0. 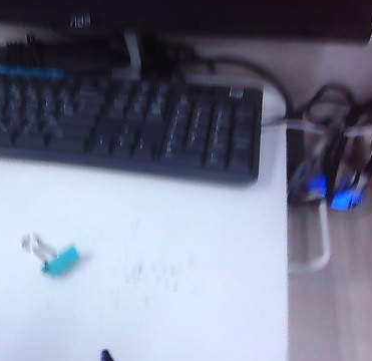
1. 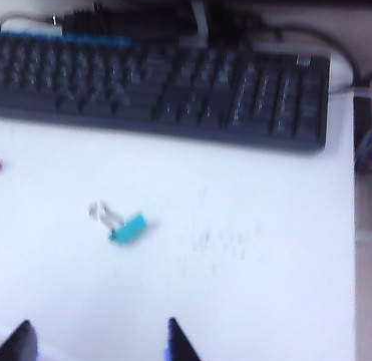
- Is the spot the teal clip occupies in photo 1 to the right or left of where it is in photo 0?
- right
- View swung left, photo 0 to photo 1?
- yes
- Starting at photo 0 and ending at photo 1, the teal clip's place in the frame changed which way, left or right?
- right
